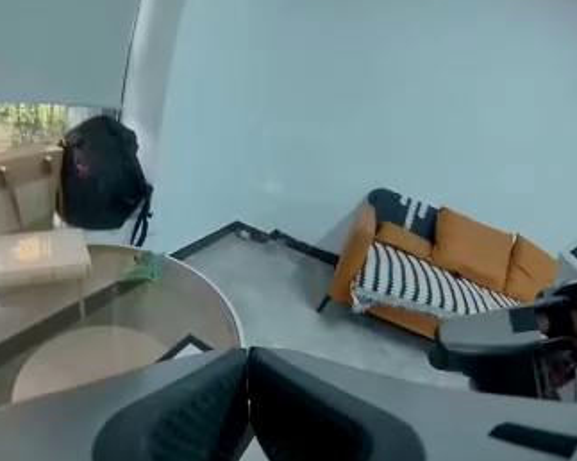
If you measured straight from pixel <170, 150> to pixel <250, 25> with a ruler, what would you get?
approximately 817 millimeters
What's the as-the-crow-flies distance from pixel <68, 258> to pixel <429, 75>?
approximately 2051 millimeters
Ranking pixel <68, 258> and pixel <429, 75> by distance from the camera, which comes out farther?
pixel <429, 75>
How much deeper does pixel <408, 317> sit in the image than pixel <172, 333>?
approximately 602 millimeters
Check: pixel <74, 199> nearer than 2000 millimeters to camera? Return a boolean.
true
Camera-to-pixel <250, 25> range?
approximately 1196 millimeters
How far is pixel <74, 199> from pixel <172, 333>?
approximately 535 millimeters
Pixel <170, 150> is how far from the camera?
approximately 1051 millimeters
